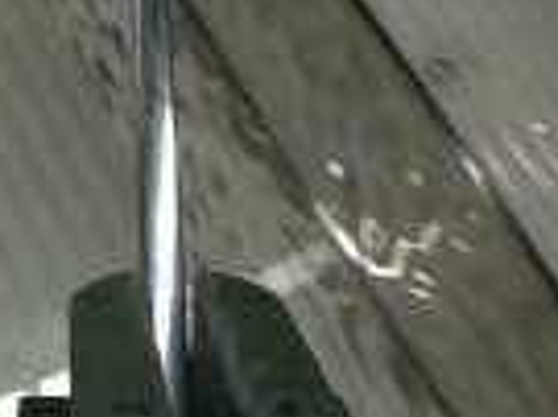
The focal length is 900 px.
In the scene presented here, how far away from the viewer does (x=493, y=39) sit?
0.341 metres

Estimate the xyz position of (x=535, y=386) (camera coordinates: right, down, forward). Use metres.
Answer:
(0.057, 0.041, 0.217)

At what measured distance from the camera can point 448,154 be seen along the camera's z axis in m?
0.215

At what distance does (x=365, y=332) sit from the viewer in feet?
0.861

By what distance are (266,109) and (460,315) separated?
0.283 feet

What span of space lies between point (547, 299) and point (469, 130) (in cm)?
12.4

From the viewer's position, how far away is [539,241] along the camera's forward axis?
30.5 centimetres

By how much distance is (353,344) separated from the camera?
26.0cm

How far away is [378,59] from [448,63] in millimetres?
112

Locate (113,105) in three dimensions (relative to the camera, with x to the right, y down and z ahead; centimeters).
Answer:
(-5.1, -3.2, 27.4)

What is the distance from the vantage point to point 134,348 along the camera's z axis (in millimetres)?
86

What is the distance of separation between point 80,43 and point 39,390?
0.110 metres

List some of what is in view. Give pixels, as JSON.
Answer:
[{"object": "thin metal chopstick", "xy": [150, 101]}]

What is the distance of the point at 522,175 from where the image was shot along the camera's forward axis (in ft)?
1.035

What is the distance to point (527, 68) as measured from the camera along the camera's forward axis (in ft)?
1.111
